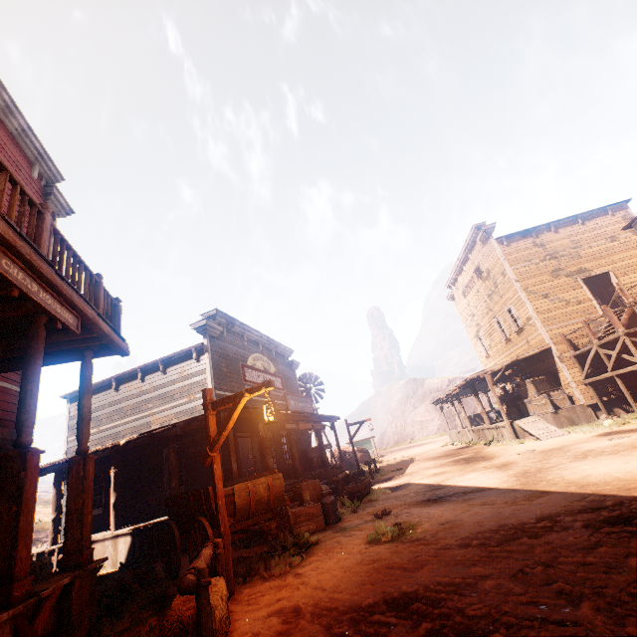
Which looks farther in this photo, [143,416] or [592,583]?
[143,416]

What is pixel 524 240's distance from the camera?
766 inches

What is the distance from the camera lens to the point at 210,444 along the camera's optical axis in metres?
5.73

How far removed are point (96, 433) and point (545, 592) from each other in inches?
659

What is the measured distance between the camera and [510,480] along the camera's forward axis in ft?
26.7

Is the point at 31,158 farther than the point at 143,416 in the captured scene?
No

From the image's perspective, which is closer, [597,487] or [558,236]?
[597,487]

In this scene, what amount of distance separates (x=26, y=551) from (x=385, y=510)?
23.6ft

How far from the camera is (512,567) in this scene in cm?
371

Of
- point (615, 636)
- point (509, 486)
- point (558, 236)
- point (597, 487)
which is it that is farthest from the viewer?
point (558, 236)

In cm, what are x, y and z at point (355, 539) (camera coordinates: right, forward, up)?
(75, 639, -445)

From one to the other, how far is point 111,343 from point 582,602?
24.8ft

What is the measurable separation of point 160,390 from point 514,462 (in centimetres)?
1383

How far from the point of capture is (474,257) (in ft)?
74.5

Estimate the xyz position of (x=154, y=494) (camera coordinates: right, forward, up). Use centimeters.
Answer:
(-639, 1242, -685)

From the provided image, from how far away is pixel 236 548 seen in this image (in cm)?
835

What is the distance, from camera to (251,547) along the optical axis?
316 inches

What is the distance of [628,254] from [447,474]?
17224 mm

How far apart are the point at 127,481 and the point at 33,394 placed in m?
10.8

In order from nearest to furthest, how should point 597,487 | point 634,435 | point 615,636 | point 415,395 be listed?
point 615,636
point 597,487
point 634,435
point 415,395

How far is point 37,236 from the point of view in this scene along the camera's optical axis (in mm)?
4469

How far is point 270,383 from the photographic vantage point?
5.57m

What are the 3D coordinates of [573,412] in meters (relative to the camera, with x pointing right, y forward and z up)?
(12.64, 15.77, -4.66)
